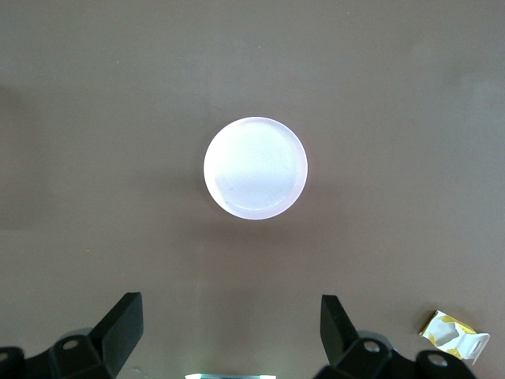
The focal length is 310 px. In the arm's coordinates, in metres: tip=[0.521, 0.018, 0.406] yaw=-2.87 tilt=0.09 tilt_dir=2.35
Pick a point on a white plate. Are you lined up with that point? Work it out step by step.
White plate: pixel (255, 165)
Going straight down, the gripper lands at: (236, 181)
Offset right in the picture ≈ 0.034 m
Offset up in the picture ≈ 0.029 m
Picture right, in the arm's axes = (cos(yaw), sin(yaw)) = (cos(-2.87), sin(-2.87)) = (-0.963, -0.268)
Picture up, in the arm's axes = (-sin(yaw), cos(yaw)) = (0.268, -0.963)
Move = offset right * picture right + offset up * picture up = 0.034 * (-0.963, -0.268) + 0.029 * (0.268, -0.963) = (-0.025, -0.037) m
New position = tip + move = (0.521, 0.018) + (-0.025, -0.037) = (0.496, -0.019) m
Length of the move = sqrt((-0.025)^2 + (-0.037)^2) = 0.045 m
Lined up (within 0.02 m)? 0.045 >= 0.02, so no
